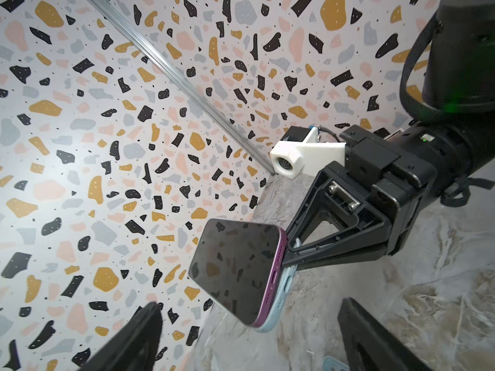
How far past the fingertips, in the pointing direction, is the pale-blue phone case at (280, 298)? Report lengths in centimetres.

~4.3cm

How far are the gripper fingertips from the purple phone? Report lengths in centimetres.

~8.3cm

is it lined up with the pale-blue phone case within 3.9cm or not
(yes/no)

no

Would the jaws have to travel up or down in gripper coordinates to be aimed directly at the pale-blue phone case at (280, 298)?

down

